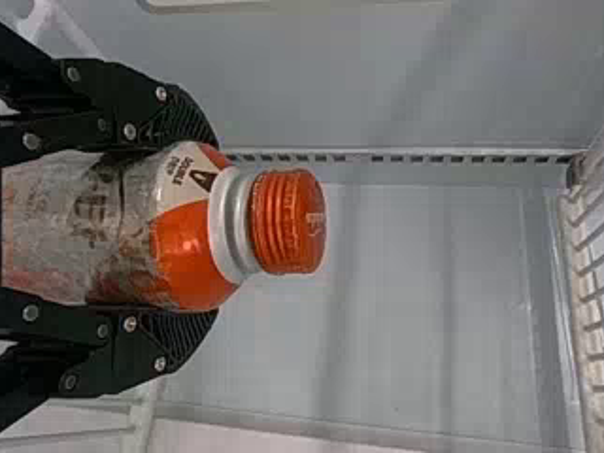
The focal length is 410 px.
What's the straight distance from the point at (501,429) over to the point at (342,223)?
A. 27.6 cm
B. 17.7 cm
B.
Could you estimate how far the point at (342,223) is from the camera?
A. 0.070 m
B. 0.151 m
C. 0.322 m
C.
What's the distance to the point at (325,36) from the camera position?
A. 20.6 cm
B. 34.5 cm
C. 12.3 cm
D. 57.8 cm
A.
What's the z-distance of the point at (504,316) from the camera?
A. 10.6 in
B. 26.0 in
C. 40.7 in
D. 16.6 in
A.
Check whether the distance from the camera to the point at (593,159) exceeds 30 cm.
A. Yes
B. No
B.
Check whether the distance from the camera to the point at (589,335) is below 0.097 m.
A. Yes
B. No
B.
